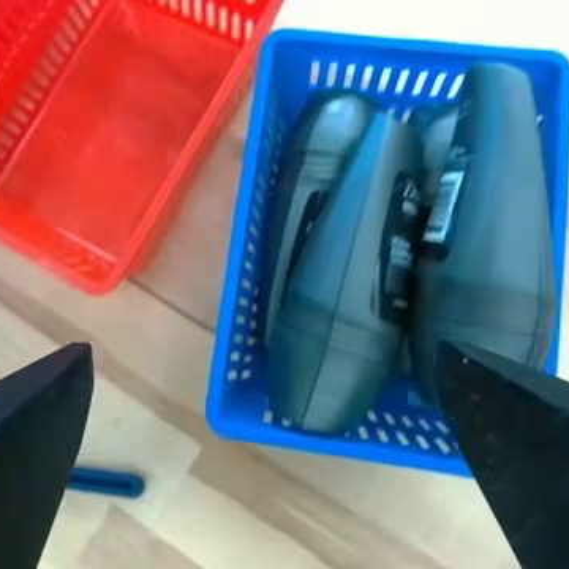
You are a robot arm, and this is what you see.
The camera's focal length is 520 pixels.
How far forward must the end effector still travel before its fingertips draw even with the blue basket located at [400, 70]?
Approximately 12.5 cm
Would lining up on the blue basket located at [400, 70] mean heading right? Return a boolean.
True
